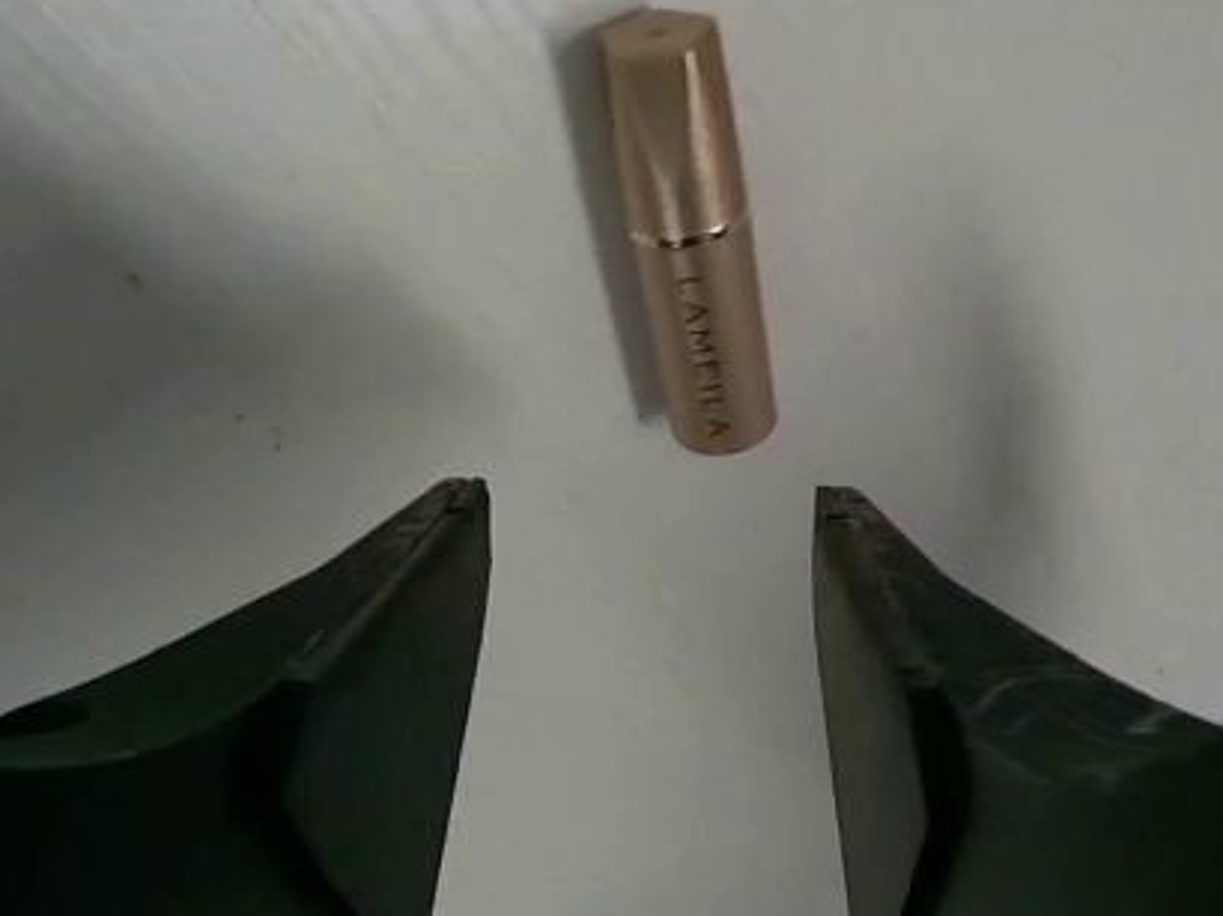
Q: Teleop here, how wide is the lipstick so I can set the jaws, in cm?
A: 2.0
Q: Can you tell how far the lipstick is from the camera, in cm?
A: 18.0
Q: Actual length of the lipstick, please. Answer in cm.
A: 8.0
